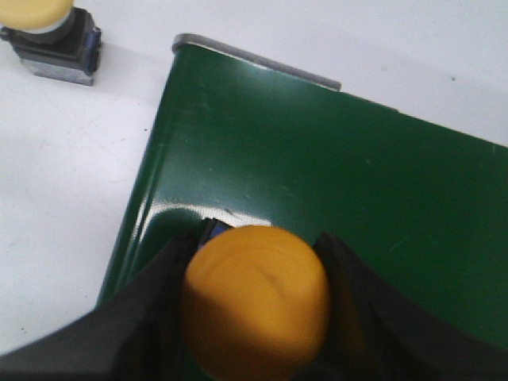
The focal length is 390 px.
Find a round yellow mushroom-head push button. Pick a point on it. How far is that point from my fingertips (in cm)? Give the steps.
Where the fingertips would meet: at (253, 285), depth ≈ 11.6 cm
Round yellow mushroom-head push button: at (256, 294), depth ≈ 9.3 cm
Forward = object depth − fingertip depth = 9.3 − 11.6 = -2.3 cm
Right of the fingertips ≈ 0.1 cm
Down from the fingertips ≈ -0.5 cm
Straight-line distance = √(forward² + right² + down²) = √((-2.3)² + 0.1² + (-0.5)²) = 2.4 cm
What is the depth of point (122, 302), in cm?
7.5
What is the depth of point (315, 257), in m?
0.103
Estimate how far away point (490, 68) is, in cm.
30.0
